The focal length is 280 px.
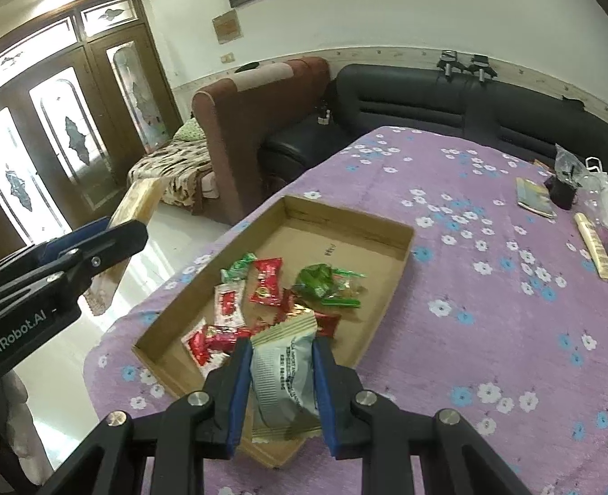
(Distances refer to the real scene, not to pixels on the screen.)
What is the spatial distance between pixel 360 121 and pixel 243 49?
52.76 inches

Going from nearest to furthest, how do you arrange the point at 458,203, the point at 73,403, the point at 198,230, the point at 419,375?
the point at 419,375, the point at 458,203, the point at 73,403, the point at 198,230

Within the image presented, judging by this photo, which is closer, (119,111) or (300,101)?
(300,101)

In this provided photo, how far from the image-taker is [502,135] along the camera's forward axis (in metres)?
1.023

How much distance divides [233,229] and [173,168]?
1.719 m

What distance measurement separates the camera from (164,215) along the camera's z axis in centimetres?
216.4

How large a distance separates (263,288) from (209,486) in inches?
8.56

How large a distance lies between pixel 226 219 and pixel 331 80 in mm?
1220

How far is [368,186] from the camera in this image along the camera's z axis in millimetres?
470

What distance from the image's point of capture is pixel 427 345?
0.245 metres

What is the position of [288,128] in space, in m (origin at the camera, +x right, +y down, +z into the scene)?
(-0.079, -0.675, 1.468)

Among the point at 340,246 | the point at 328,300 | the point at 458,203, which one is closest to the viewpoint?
the point at 328,300

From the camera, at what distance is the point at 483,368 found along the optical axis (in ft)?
0.697

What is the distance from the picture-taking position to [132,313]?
12.59 inches

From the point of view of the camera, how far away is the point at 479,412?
18.1 centimetres

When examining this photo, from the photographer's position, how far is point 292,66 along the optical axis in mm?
1399

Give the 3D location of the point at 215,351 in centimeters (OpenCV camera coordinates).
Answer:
(-8.8, 10.3, 25.2)

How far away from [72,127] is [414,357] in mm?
3188

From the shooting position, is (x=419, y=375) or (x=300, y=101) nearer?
(x=419, y=375)

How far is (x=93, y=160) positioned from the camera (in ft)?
7.122

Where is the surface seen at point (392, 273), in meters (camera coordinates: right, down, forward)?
(0.107, 0.030, 0.321)

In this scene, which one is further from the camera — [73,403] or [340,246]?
[73,403]

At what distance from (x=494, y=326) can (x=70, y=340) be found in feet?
6.931
